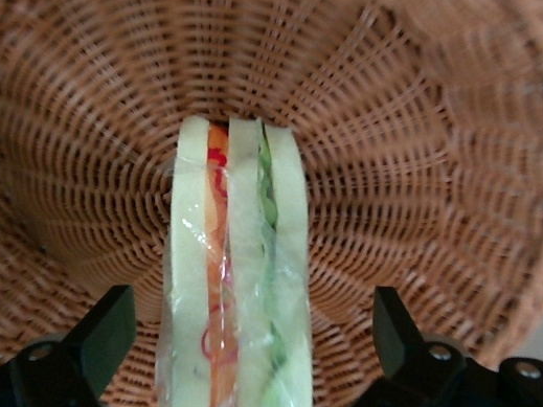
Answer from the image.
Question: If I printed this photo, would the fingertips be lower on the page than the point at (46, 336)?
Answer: No.

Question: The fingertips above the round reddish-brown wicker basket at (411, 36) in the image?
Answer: No.

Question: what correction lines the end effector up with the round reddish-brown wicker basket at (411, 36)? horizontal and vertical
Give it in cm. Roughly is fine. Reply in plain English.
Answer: You'd go 6 cm right and 10 cm up.

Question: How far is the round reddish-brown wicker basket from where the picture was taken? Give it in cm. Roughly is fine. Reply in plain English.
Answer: Looks like 15 cm.

